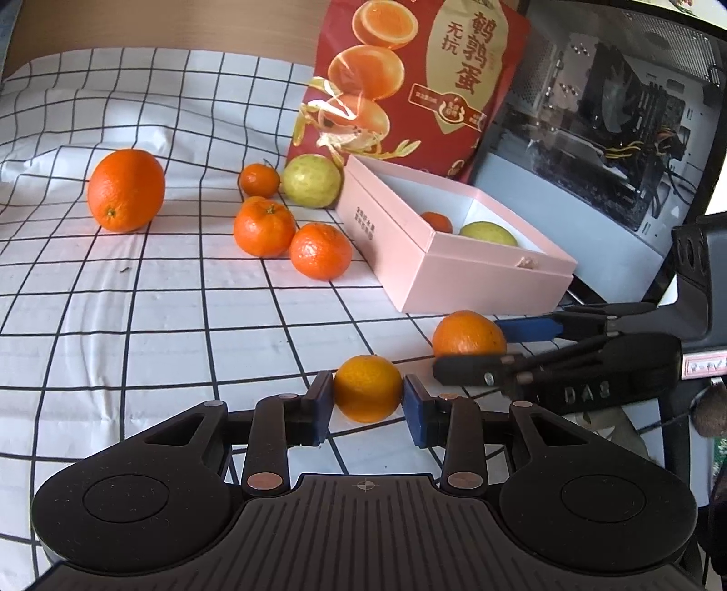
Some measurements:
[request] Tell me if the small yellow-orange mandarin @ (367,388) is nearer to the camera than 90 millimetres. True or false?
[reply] False.
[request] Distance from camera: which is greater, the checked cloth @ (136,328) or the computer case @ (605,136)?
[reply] The computer case.
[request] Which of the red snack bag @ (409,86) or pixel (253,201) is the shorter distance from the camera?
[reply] Pixel (253,201).
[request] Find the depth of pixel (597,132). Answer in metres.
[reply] ~0.333 metres.
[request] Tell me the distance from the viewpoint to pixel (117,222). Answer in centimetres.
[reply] ~20.2 centimetres.
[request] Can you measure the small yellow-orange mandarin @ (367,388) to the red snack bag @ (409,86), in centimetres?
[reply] ~36.5 centimetres.
